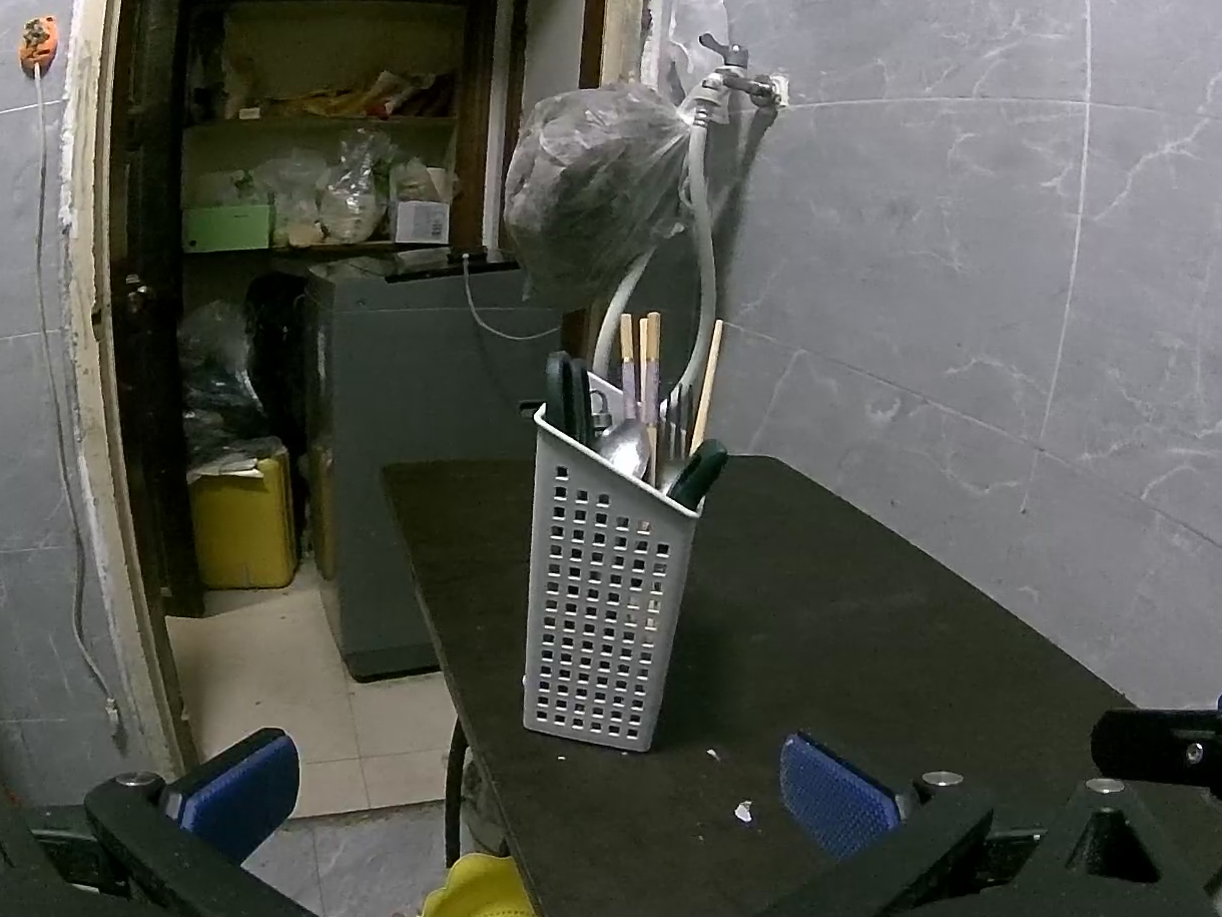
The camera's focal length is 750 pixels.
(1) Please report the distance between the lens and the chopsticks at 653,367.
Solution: ~42.2 cm
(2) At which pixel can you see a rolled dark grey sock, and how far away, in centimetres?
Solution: not in the image
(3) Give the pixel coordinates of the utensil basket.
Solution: 609,601
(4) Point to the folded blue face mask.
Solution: not in view
